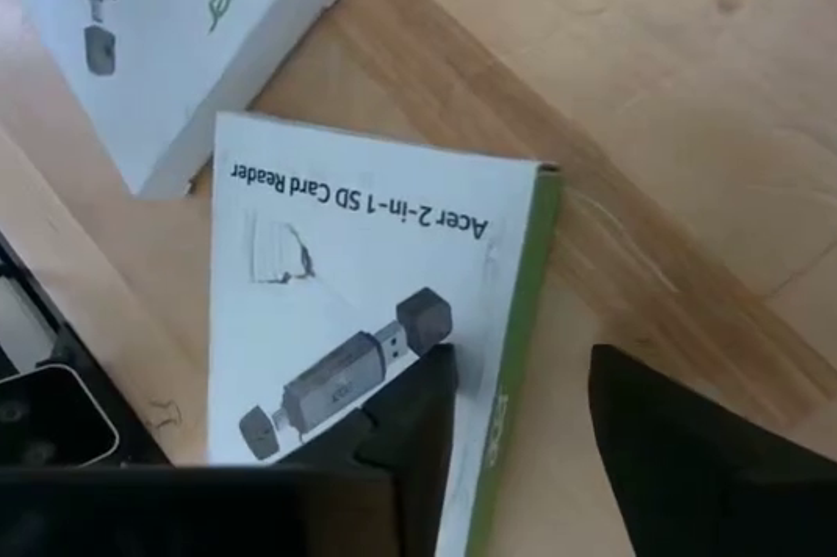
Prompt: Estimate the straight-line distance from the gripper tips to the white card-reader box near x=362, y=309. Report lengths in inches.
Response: 1.4 inches.

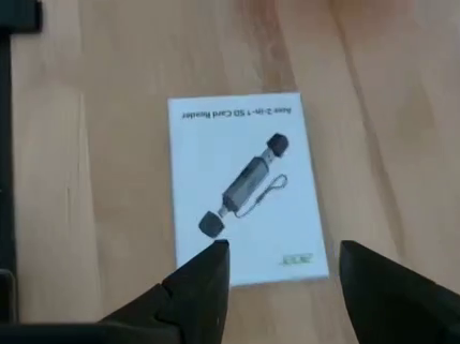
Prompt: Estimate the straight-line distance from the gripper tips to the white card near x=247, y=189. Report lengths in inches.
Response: 4.0 inches.

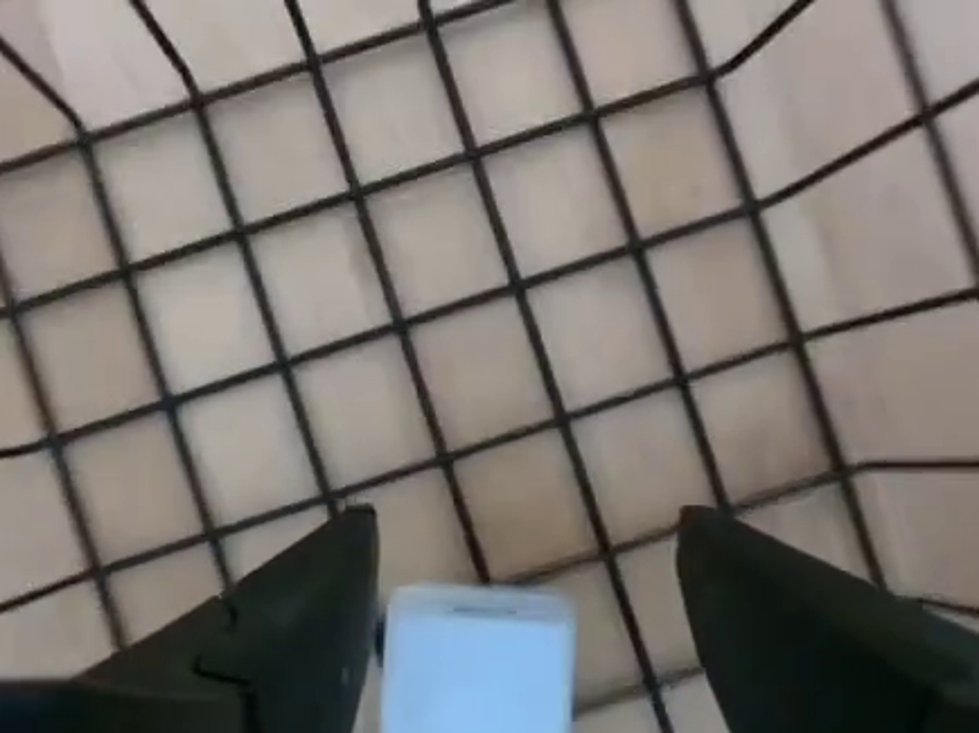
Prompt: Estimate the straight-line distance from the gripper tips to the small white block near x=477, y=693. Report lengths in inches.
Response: 1.2 inches.

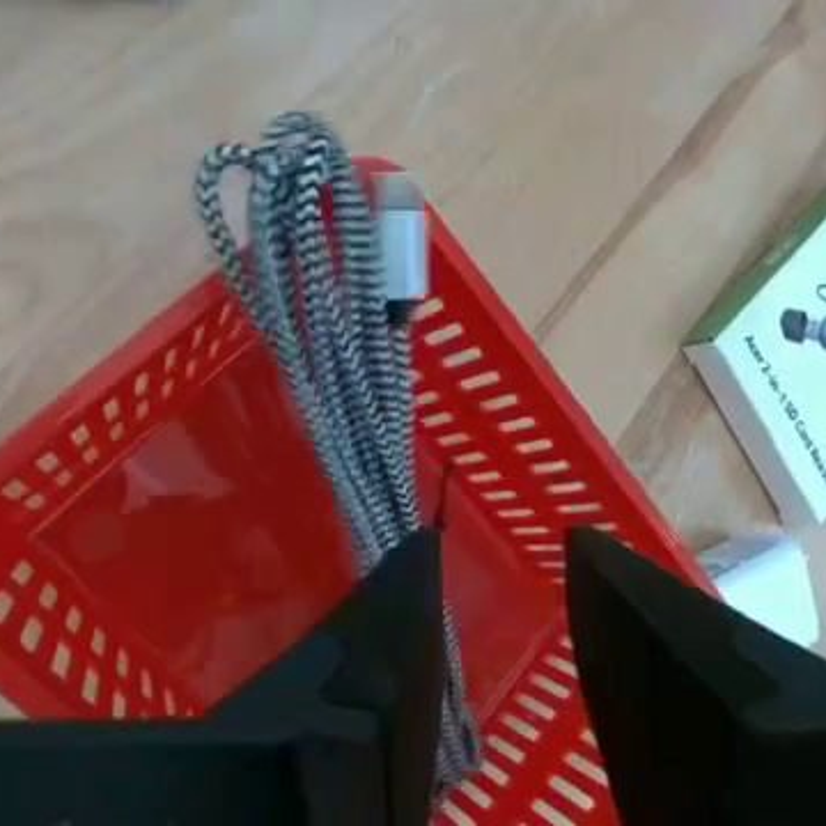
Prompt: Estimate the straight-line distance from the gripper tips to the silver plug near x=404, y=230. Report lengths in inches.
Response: 2.5 inches.

